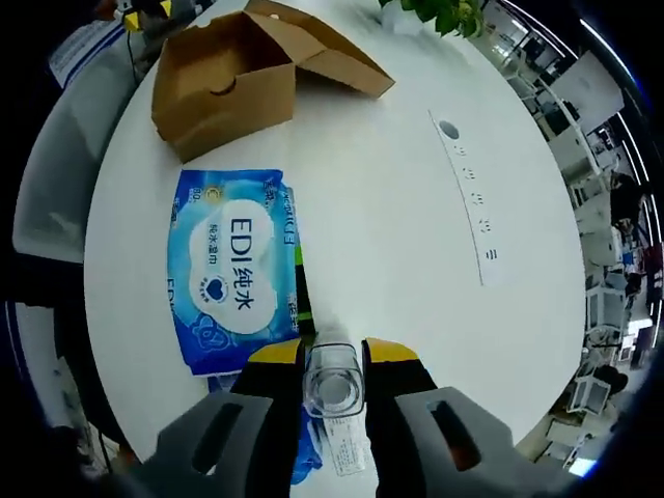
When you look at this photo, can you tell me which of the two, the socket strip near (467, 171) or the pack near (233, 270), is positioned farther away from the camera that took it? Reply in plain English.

Probably the socket strip.

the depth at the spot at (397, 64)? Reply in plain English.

It's 31.9 cm away.

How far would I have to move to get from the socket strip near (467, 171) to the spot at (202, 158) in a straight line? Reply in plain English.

~36.8 cm

